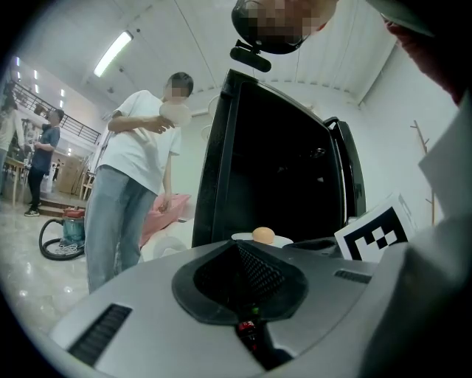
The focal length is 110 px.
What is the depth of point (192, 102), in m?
1.865
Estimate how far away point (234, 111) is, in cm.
14.9
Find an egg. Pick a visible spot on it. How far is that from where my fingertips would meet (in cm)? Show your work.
Where the fingertips would meet: at (242, 238), depth: about 11.0 cm
Egg: at (264, 235), depth: about 23.0 cm
Ahead = object depth - fingertip depth = 23.0 - 11.0 = 12.0 cm
Right of the fingertips: about 5.6 cm
Down from the fingertips: about 5.4 cm
Straight-line distance = sqrt(ahead^2 + right^2 + down^2) = sqrt(12.0^2 + 5.6^2 + 5.4^2) = 14.3 cm
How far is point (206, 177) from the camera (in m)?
0.121
